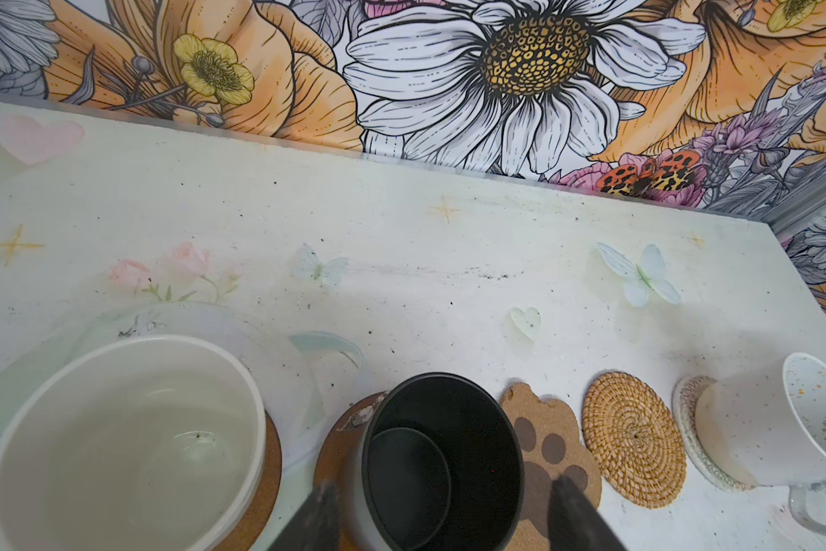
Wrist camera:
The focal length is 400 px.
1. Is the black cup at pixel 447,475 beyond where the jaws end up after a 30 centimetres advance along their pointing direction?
Nope
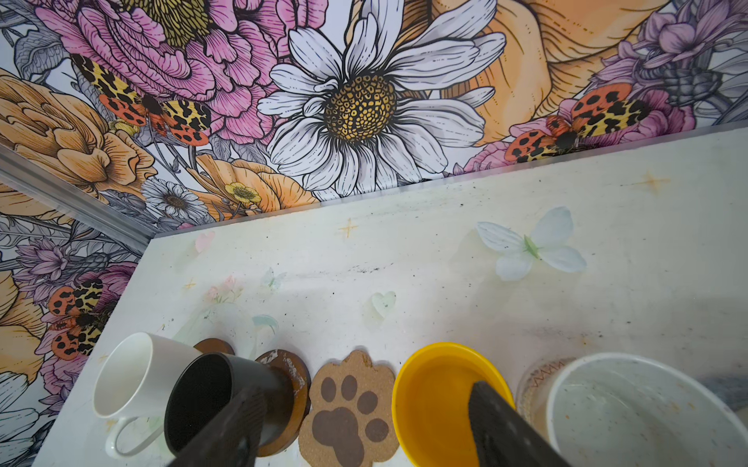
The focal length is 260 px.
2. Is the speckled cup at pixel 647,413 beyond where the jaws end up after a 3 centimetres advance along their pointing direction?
Yep
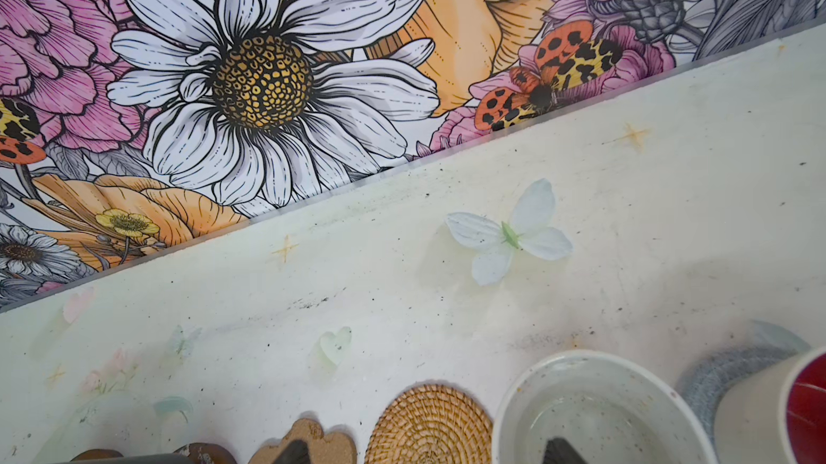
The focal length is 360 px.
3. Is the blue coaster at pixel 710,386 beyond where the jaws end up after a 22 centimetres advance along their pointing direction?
Nope
